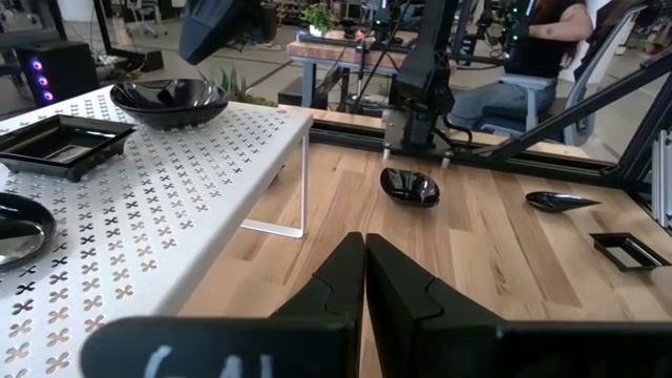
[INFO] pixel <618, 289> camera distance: 38.7 centimeters
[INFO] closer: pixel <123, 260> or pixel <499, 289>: pixel <123, 260>
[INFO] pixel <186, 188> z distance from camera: 22.0 centimeters
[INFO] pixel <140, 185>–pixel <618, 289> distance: 49.5 centimeters
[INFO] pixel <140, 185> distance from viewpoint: 21.7 centimeters
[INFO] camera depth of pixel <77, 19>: 327.4 centimeters
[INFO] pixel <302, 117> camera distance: 34.5 centimeters
